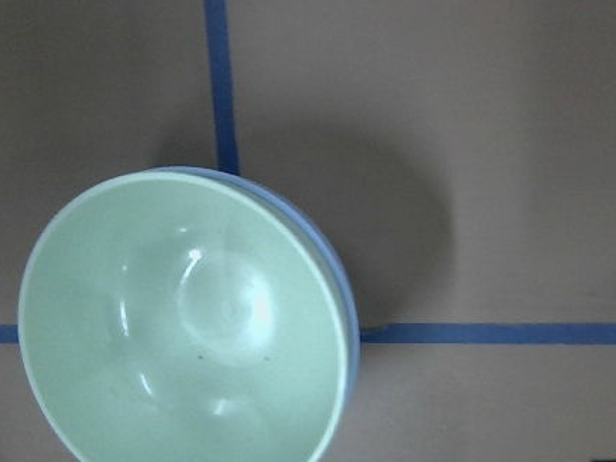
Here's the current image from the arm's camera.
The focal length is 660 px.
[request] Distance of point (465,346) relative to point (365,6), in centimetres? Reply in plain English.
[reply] The 3D distance between point (365,6) and point (465,346) comes to 15.2 cm.
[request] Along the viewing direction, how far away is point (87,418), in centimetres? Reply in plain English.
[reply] The distance between the lens and point (87,418) is 27.9 cm.
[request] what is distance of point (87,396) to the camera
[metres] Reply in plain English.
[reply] Point (87,396) has a depth from the camera of 0.282 m.
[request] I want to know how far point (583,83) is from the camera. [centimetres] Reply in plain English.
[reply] The camera is separated from point (583,83) by 25.5 cm.
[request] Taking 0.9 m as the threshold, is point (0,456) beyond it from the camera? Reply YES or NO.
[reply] NO
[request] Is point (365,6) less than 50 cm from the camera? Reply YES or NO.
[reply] YES
